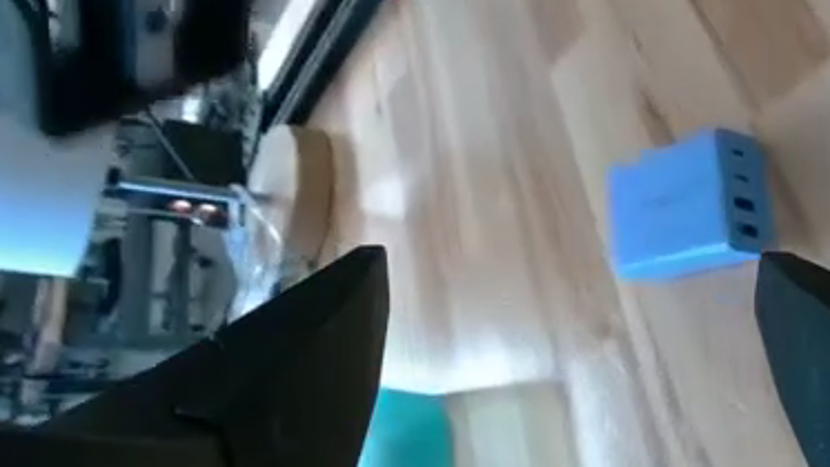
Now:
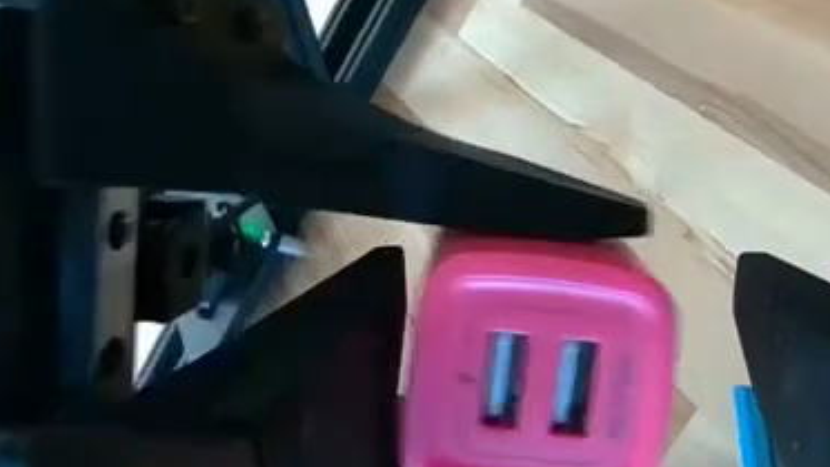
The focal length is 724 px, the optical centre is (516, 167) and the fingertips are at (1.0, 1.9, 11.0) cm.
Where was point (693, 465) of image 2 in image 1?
[814, 105]
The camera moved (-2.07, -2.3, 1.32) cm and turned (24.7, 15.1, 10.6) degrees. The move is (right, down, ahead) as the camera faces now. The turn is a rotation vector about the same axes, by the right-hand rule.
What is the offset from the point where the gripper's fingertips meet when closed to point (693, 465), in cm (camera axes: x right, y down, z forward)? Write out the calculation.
In image 1: (814, 105)
Lens distortion: small
Without the rotation = (814, 105) rotated by (-24.7, -15.1, -10.6) degrees = (628, 384)
Shift in y = 384 − 465 = -81 px
Pixels from centre = 384 − 167 = 217 px
Depth = (focal length × move down − pixels from centre × move ahead) / shift = (724 × (-2.3) − 217 × 1.32) / (-81) = (-1665.2 − 286.44) / (-81) = -1951.64 / (-81) = 24.1 cm
Right of the camera = (x − centre x) × depth / focal length = (693 − 516) × 24.1 / 724 = 5.9 cm
Down from the camera = (y − centre y) × depth / focal length = (465 − 167) × 24.1 / 724 = 9.9 cm
From the fingertips = (right, down, depth) − fingertips = (5.9, 9.9, 24.1) − (1.0, 1.9, 11.0) = (4.9, 8.0, 13.1) cm
Is that point where the fingertips would close? no
